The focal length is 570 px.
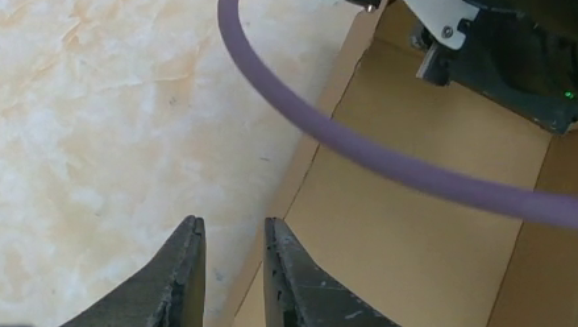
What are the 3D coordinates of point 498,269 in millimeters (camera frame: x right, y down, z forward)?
(150, 77, 427)

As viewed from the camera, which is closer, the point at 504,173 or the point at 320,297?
the point at 320,297

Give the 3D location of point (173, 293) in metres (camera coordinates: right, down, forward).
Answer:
(-0.019, 0.021, 0.092)

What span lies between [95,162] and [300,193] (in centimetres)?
15.5

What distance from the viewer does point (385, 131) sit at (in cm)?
44.2

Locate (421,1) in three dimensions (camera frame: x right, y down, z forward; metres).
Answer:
(0.061, -0.074, 0.269)

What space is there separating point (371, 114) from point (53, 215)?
251 millimetres

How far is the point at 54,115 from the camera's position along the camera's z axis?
42.0cm

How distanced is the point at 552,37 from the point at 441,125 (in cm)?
20.7

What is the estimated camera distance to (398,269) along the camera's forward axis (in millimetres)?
421

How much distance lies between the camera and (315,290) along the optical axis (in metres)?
0.10

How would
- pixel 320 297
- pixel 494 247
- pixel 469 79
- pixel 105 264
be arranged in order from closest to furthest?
pixel 320 297 < pixel 469 79 < pixel 105 264 < pixel 494 247

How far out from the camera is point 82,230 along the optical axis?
40.5 centimetres

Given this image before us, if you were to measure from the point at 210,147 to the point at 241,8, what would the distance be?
11.6cm

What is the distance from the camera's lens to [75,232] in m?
0.40

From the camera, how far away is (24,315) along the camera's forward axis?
0.39 meters

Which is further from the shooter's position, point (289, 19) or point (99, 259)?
point (289, 19)

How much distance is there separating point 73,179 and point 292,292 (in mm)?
356

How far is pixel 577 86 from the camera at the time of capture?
0.24 meters

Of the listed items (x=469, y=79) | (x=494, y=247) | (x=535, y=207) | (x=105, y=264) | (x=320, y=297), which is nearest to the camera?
(x=320, y=297)

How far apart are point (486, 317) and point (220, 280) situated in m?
0.19

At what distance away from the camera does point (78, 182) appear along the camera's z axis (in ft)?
1.35

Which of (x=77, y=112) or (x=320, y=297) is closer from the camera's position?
(x=320, y=297)
